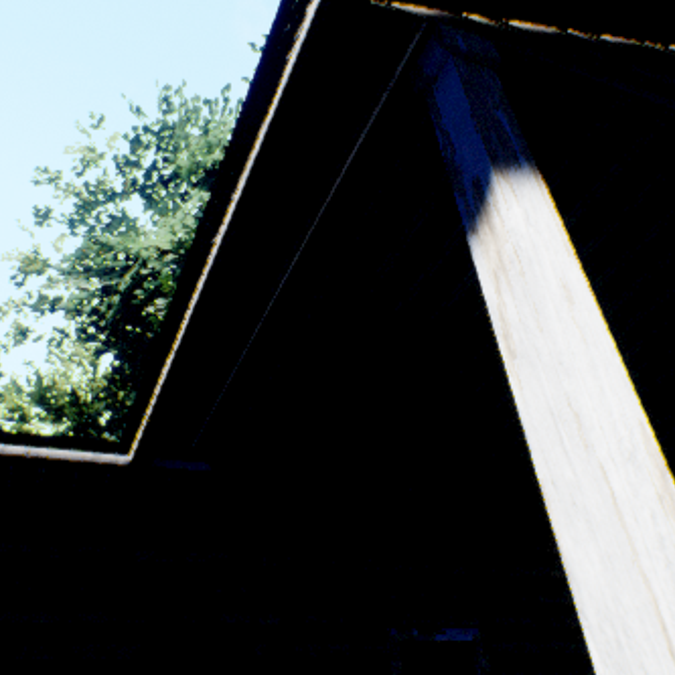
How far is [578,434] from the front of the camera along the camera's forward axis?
4.75ft

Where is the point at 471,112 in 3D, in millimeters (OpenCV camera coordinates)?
(437, -746, 2044)

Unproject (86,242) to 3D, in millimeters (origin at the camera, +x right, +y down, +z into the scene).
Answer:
(-7291, -2889, 18534)

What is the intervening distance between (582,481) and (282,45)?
177 cm

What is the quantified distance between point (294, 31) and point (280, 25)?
0.19 feet

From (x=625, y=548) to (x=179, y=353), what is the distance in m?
2.86

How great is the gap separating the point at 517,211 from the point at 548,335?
0.42m

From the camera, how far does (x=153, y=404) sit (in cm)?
423

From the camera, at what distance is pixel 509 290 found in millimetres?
1738

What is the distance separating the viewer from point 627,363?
4.55m

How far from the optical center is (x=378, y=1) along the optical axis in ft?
7.34

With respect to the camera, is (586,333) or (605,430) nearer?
(605,430)

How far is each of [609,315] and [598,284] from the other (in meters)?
0.36

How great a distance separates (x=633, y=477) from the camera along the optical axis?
140cm

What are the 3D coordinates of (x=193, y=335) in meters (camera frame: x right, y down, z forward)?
(-0.80, -0.04, 3.61)

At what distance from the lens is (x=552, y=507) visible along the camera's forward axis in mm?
1500

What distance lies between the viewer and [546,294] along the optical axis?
5.38 feet

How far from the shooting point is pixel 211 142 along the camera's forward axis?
20.5m

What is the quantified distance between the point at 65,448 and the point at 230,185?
2821 millimetres
